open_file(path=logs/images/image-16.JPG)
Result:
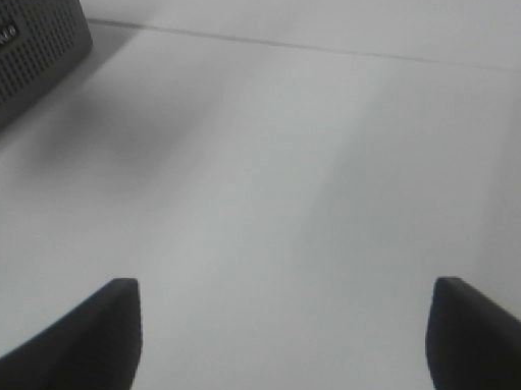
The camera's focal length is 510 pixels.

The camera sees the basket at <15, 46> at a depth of 65.8cm.
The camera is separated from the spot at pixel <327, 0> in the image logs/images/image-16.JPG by 81.8cm.
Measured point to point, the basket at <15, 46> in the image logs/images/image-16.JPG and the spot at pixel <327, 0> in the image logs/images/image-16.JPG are 46.5cm apart.
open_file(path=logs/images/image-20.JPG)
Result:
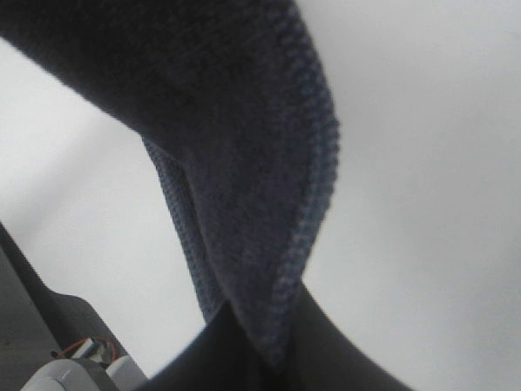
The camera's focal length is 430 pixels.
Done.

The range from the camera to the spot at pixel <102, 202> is 48.7cm.
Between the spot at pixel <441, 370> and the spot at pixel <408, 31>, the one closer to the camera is the spot at pixel <441, 370>.
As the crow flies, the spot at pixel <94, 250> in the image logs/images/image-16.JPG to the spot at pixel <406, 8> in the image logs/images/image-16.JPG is 57.6cm.
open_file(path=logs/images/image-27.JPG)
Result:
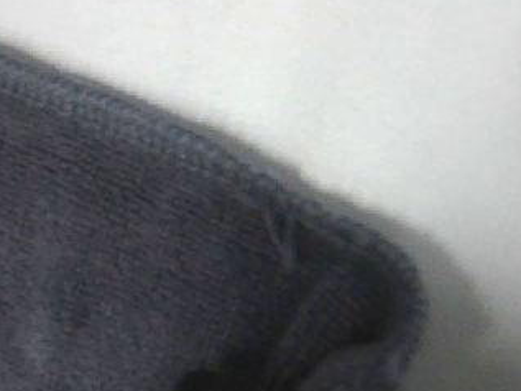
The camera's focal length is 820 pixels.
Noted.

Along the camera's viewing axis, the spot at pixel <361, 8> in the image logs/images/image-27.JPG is 12.3cm out.
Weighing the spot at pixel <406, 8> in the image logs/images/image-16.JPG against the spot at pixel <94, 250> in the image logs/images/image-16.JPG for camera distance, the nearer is the spot at pixel <94, 250> in the image logs/images/image-16.JPG.
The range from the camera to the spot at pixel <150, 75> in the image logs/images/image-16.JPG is 72.6cm.
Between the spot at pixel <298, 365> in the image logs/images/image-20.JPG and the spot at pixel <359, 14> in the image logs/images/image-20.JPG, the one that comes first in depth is the spot at pixel <298, 365> in the image logs/images/image-20.JPG.
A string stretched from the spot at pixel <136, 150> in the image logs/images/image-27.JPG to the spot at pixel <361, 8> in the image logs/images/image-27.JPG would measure 4.0cm.
